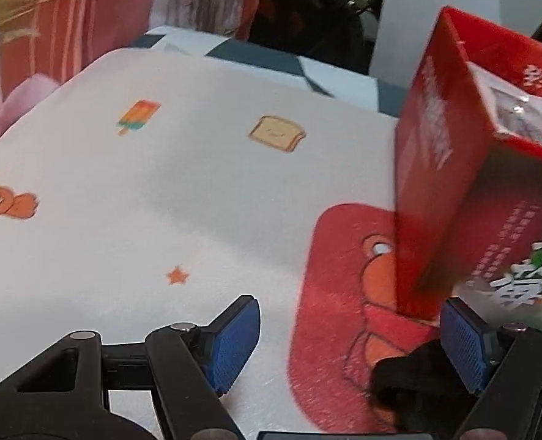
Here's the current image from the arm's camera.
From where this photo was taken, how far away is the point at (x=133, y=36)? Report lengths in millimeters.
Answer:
467 mm.
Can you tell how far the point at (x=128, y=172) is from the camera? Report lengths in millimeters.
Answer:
306 mm.
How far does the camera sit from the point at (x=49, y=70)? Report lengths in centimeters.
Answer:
34.4 cm.
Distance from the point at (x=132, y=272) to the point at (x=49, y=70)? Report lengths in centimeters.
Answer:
21.5 cm.
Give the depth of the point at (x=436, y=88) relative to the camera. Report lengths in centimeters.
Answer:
29.0 cm.
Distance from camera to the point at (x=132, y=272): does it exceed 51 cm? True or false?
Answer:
False.
